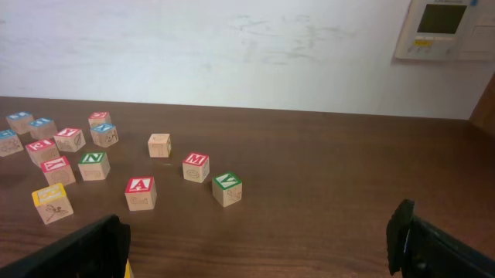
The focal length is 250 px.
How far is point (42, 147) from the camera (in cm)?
38.0
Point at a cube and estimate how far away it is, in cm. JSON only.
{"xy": [52, 204], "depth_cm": 28.9}
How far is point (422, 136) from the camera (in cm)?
53.9
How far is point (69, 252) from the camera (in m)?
0.064
